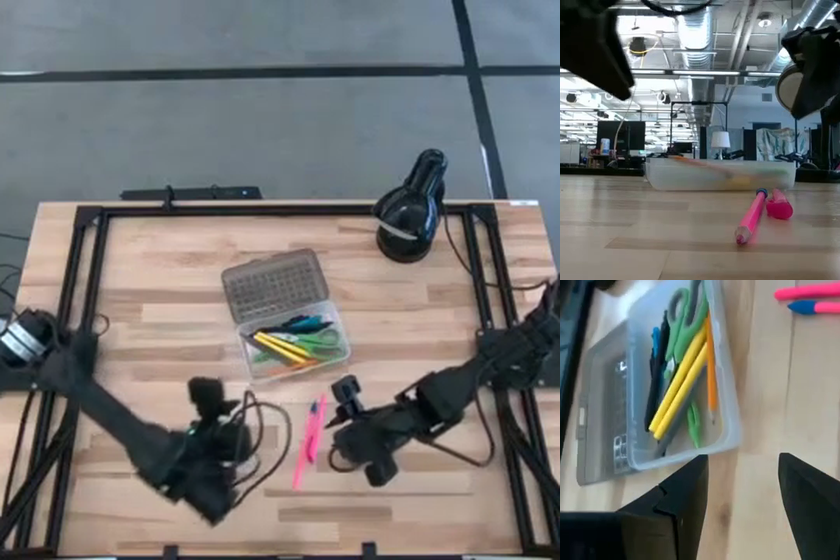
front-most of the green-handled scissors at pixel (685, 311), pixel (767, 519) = pixel (767, 519)
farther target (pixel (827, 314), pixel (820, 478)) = pixel (827, 314)
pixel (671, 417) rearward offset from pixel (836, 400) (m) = 0.087
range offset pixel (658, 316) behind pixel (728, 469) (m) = 0.092
